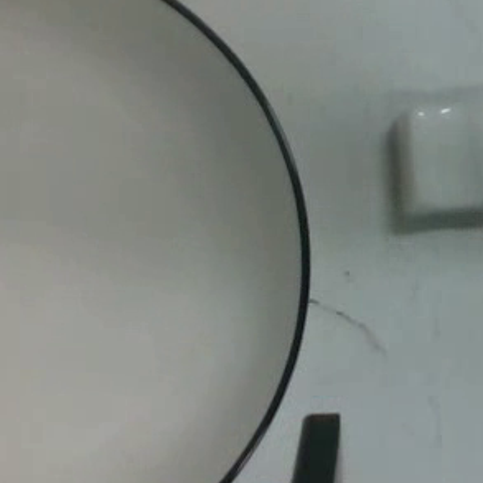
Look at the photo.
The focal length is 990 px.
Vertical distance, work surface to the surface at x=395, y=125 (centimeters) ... 0
